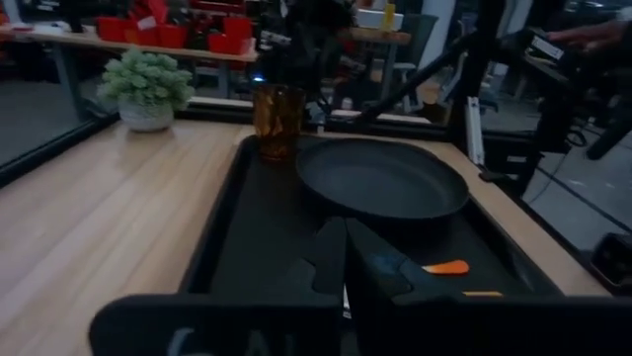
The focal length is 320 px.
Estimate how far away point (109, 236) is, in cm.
34.1
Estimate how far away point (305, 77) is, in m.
0.504
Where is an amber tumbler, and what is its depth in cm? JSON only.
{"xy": [276, 122], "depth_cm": 52.8}
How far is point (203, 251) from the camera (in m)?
0.304
